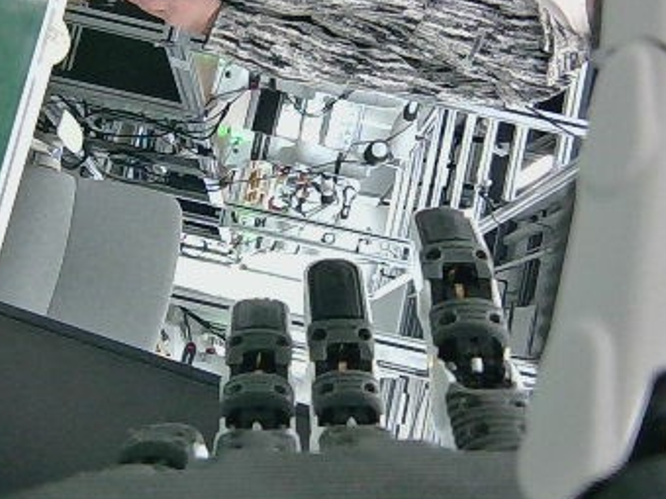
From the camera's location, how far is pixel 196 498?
96 millimetres

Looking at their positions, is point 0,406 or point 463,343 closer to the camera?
point 463,343

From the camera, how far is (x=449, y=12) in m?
1.48

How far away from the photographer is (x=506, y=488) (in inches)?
3.98

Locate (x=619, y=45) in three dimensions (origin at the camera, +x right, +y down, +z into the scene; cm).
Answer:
(2.5, -1.8, 8.0)

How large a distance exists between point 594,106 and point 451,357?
0.13 metres

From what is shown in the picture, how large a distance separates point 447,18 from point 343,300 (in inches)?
51.71

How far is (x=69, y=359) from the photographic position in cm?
49.9

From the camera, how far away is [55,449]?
509 mm

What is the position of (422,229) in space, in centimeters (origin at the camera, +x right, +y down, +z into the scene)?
(2.1, -0.5, 21.5)

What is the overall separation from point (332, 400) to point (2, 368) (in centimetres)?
33.4

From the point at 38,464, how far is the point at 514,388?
387mm

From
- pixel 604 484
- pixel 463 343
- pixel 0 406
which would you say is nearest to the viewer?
pixel 604 484

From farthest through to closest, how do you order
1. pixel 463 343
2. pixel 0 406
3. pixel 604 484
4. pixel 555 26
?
pixel 555 26
pixel 0 406
pixel 463 343
pixel 604 484

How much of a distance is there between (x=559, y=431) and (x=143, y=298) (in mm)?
1870

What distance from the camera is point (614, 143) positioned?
3.08 inches

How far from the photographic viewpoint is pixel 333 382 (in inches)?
9.28

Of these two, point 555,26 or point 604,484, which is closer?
point 604,484

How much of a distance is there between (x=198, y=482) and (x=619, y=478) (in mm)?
45

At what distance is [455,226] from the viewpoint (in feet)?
0.71

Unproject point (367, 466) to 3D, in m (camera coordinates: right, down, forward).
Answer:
(0.004, 0.025, 0.105)

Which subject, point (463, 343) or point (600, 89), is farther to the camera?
point (463, 343)

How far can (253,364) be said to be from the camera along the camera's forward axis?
0.734ft
